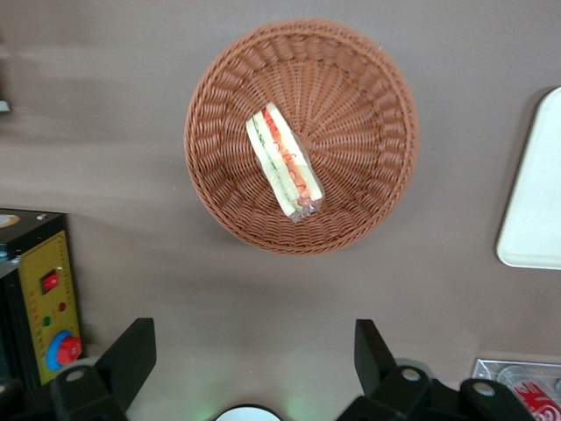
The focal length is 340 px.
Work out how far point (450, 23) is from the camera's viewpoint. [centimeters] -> 42.8
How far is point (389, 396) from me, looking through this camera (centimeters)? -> 9.4
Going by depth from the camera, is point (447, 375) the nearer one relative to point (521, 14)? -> no
